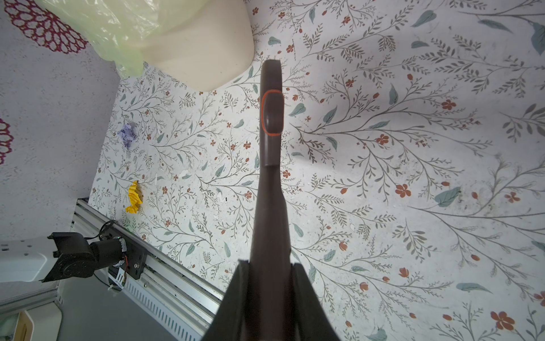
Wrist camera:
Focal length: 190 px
Relative to the camera, point (398, 174) sits at a depth of 27.9 cm.
Relative to the camera, point (239, 64) sits at a depth of 39.8 cm.
Relative to the camera, point (379, 116) sits at a depth of 30.0 cm.
Relative to the camera, point (79, 87) sits at a depth of 61.7 cm.
